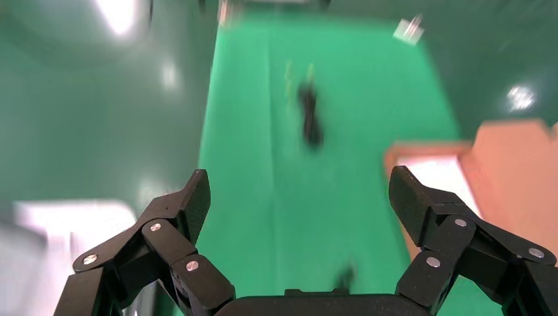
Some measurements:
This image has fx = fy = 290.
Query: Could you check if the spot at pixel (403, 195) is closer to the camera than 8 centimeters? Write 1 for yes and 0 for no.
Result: 0
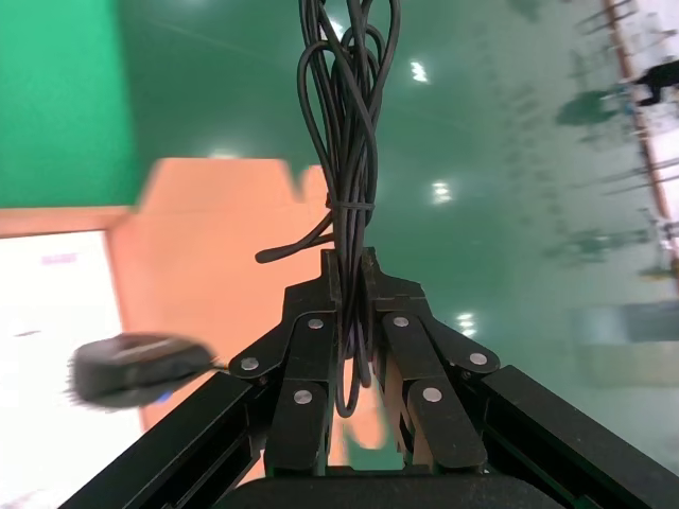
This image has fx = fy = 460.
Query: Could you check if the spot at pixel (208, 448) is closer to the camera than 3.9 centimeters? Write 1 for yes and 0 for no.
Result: 0
